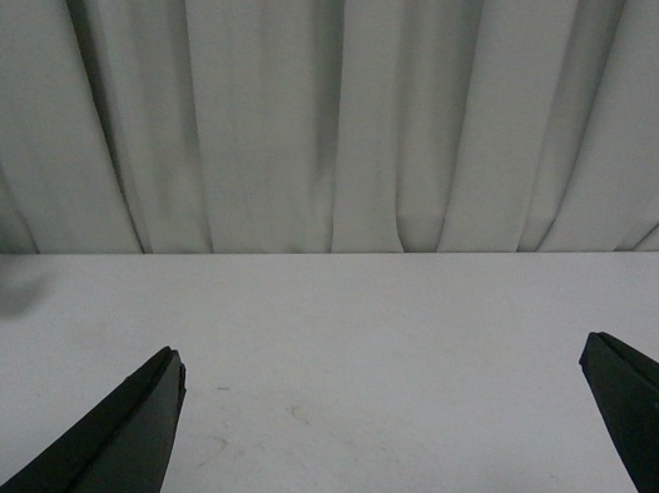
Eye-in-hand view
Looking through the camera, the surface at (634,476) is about 9 cm away.
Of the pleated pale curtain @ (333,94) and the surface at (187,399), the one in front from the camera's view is the surface at (187,399).
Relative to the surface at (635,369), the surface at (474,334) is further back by 40 cm.
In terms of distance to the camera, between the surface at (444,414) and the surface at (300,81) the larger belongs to the surface at (300,81).
